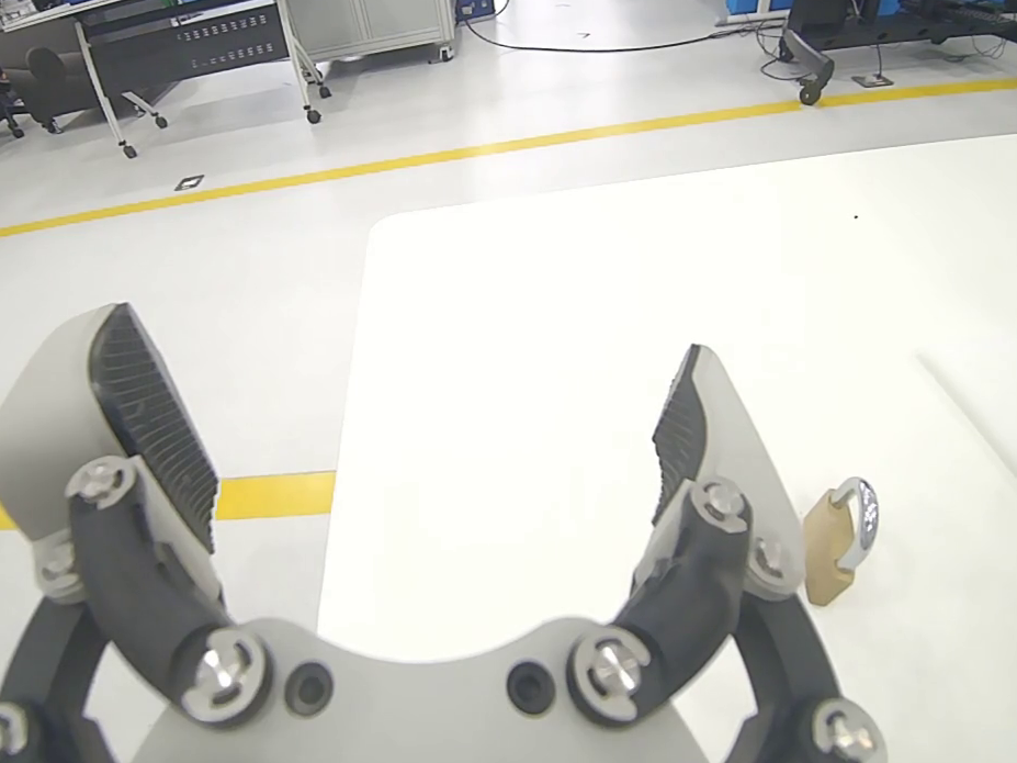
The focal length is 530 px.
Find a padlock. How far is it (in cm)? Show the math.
Pixel: (842, 525)
Edge pixels: (839, 485), (843, 591)
Apparent size = √((843 − 839)² + (591 − 485)²) = 106 px
Real size ≈ 4.8 cm
Distance from the camera = focal length × real size ÷ apparent size = 530 × 4.8 ÷ 106 = 24.0 cm
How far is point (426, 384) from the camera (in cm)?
36.9
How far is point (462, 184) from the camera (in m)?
1.907
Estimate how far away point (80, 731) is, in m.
0.065
